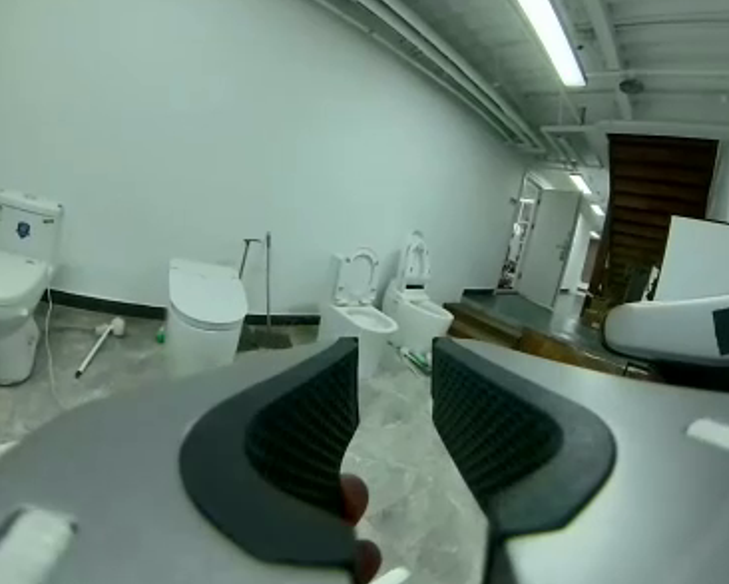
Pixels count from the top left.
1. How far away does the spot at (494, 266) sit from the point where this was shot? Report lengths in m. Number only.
3.77
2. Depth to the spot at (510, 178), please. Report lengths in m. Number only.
3.58
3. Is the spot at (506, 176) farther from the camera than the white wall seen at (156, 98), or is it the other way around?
spot at (506, 176)
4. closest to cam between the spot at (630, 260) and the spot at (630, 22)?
spot at (630, 22)
